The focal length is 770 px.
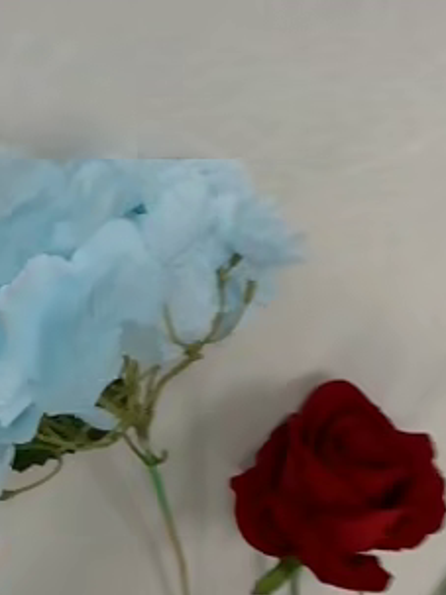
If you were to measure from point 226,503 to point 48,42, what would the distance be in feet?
0.707

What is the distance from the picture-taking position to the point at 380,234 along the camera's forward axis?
0.352 m

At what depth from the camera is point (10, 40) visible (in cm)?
27.8

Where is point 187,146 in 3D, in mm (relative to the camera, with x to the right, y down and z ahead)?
(-14, -57, 310)

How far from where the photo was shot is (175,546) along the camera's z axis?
363 mm

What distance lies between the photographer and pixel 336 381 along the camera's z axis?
35.4cm

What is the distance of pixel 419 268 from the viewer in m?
0.364

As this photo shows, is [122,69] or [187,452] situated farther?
[187,452]

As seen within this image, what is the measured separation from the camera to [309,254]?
13.43 inches

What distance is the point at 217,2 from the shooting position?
11.74 inches

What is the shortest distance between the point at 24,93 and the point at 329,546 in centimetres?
20.9

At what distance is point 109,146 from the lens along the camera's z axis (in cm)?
29.9

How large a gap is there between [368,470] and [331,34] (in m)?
0.174

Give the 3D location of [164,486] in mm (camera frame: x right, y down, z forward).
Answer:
(-27, 88, 351)

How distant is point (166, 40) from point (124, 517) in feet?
0.667

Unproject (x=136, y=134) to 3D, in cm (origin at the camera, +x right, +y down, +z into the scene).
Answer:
(-3.2, -6.0, 30.1)

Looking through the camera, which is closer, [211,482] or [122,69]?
[122,69]

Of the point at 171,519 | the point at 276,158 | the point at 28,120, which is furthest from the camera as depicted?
the point at 171,519

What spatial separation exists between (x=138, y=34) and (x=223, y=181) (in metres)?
0.061

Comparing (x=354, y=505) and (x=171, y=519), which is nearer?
(x=354, y=505)

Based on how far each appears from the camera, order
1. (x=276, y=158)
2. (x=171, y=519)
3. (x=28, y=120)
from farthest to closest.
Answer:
(x=171, y=519), (x=276, y=158), (x=28, y=120)

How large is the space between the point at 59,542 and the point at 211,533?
0.243ft

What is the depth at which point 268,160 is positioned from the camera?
32.3 cm
